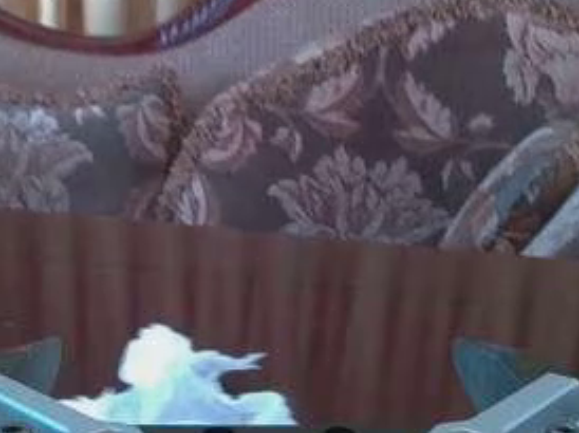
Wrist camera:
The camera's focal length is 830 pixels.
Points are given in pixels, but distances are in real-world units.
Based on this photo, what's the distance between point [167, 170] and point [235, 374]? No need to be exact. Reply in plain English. Just about 1.2 metres.
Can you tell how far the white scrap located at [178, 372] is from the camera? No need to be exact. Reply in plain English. 0.3 metres or so.
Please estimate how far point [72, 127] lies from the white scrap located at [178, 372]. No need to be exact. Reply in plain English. Around 1.2 metres, point to point.
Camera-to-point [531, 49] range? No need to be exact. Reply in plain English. I'd say 1.4 metres.
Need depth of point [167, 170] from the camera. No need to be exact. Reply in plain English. It's roughly 1.5 metres from the lens.
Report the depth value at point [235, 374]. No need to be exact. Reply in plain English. About 0.4 metres.
